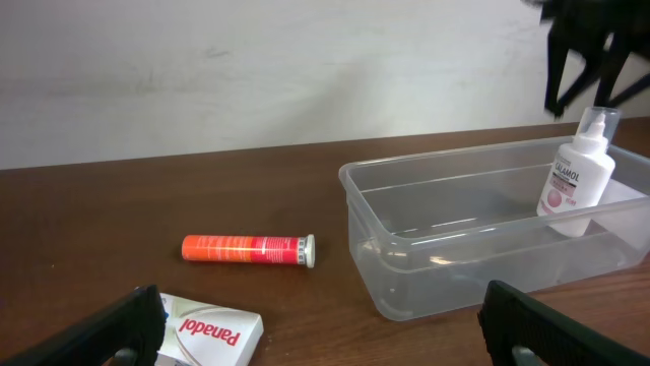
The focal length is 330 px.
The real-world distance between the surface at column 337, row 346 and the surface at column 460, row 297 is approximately 11.6 cm.
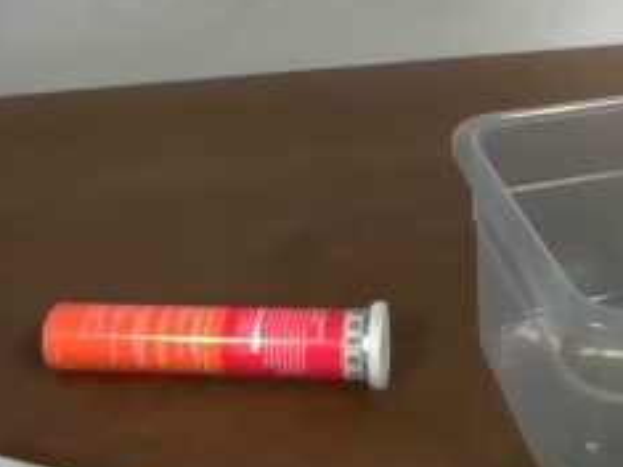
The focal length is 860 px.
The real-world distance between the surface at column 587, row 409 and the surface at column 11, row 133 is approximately 43.4 cm.
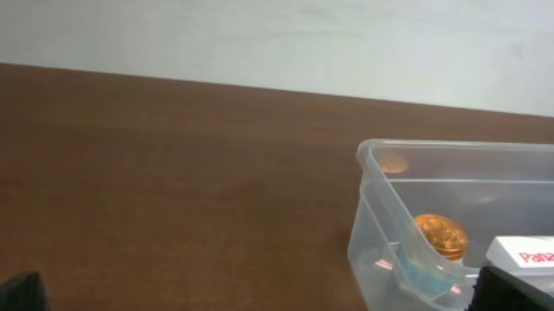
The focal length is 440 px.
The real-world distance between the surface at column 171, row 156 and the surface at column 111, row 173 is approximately 6.4 cm.
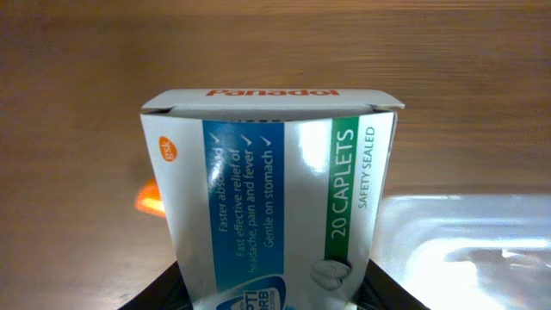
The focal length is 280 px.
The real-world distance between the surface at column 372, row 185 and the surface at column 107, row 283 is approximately 29.1 cm.
